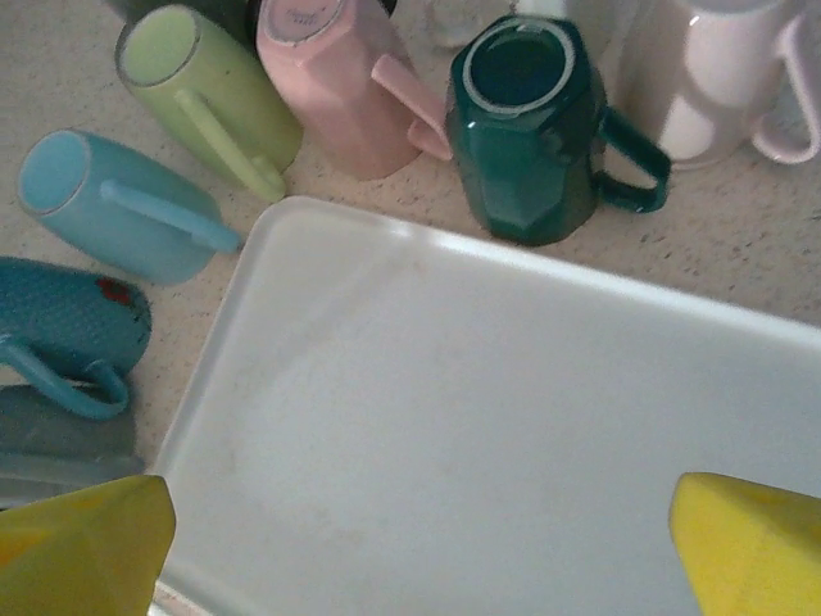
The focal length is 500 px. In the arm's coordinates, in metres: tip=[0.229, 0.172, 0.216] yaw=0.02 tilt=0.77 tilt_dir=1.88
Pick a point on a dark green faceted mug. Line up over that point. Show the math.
Dark green faceted mug: at (531, 121)
Going straight down, the gripper lands at: (514, 468)
Gap right in the picture ≈ 0.025 m
Gap up in the picture ≈ 0.143 m
Picture right, in the arm's axes = (cos(yaw), sin(yaw)) = (cos(0.02), sin(0.02)) = (1.000, 0.020)
Picture up, in the arm's axes = (-sin(yaw), cos(yaw)) = (-0.020, 1.000)
Move = gap right * picture right + gap up * picture up = 0.025 * (1.000, 0.020) + 0.143 * (-0.020, 1.000) = (0.022, 0.143) m
Goal = tip + move = (0.229, 0.172) + (0.022, 0.143) = (0.251, 0.315) m
Length of the move = sqrt(0.022^2 + 0.143^2) = 0.145 m
Lined up before moving (within 0.02 m)? 0.145 >= 0.02, so no
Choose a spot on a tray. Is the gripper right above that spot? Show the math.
Tray: at (431, 422)
Going straight down, the gripper lands at: (514, 468)
Gap right in the picture ≈ -0.047 m
Gap up in the picture ≈ 0.026 m
Picture right, in the arm's axes = (cos(yaw), sin(yaw)) = (cos(0.02), sin(0.02)) = (1.000, 0.020)
Picture up, in the arm's axes = (-sin(yaw), cos(yaw)) = (-0.020, 1.000)
Move = gap right * picture right + gap up * picture up = -0.047 * (1.000, 0.020) + 0.026 * (-0.020, 1.000) = (-0.048, 0.025) m
Goal = tip + move = (0.229, 0.172) + (-0.048, 0.025) = (0.181, 0.197) m
Length of the move = sqrt((-0.048)^2 + 0.025^2) = 0.054 m
Lined up (within 0.02 m)? 0.054 >= 0.02, so no
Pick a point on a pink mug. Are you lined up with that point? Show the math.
Pink mug: at (335, 58)
Going straight down, the gripper lands at: (514, 468)
Gap right in the picture ≈ -0.069 m
Gap up in the picture ≈ 0.203 m
Picture right, in the arm's axes = (cos(yaw), sin(yaw)) = (cos(0.02), sin(0.02)) = (1.000, 0.020)
Picture up, in the arm's axes = (-sin(yaw), cos(yaw)) = (-0.020, 1.000)
Move = gap right * picture right + gap up * picture up = -0.069 * (1.000, 0.020) + 0.203 * (-0.020, 1.000) = (-0.073, 0.202) m
Goal = tip + move = (0.229, 0.172) + (-0.073, 0.202) = (0.156, 0.374) m
Length of the move = sqrt((-0.073)^2 + 0.202^2) = 0.215 m
Lined up (within 0.02 m)? 0.215 >= 0.02, so no
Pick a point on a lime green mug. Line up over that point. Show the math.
Lime green mug: at (181, 64)
Going straight down, the gripper lands at: (514, 468)
Gap right in the picture ≈ -0.166 m
Gap up in the picture ≈ 0.223 m
Picture right, in the arm's axes = (cos(yaw), sin(yaw)) = (cos(0.02), sin(0.02)) = (1.000, 0.020)
Picture up, in the arm's axes = (-sin(yaw), cos(yaw)) = (-0.020, 1.000)
Move = gap right * picture right + gap up * picture up = -0.166 * (1.000, 0.020) + 0.223 * (-0.020, 1.000) = (-0.170, 0.220) m
Goal = tip + move = (0.229, 0.172) + (-0.170, 0.220) = (0.059, 0.392) m
Length of the move = sqrt((-0.170)^2 + 0.220^2) = 0.278 m
Lined up before moving (within 0.02 m)? 0.278 >= 0.02, so no
